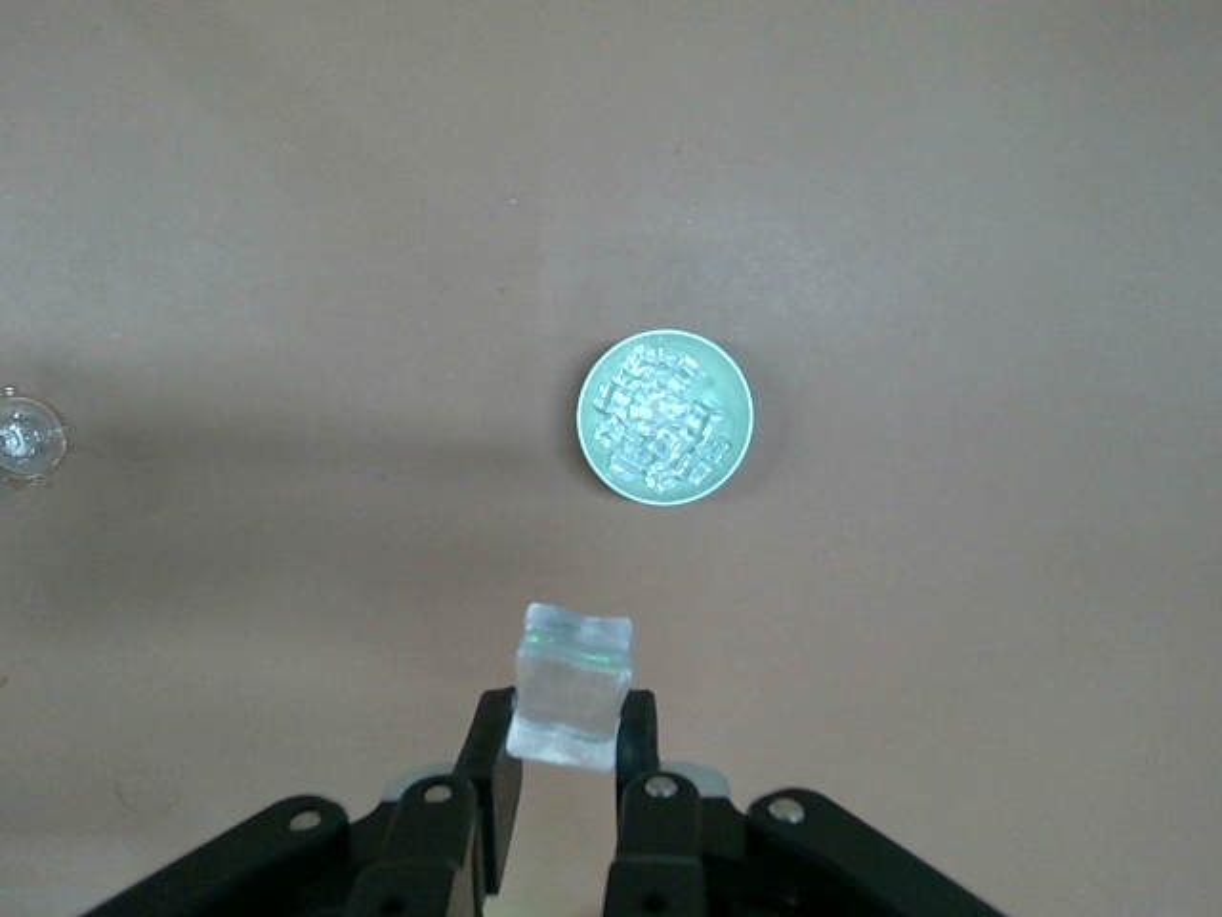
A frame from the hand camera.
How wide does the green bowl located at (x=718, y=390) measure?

5.4 inches.

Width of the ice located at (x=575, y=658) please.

0.9 inches.

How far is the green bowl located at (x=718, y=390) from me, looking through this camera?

23.3 inches.

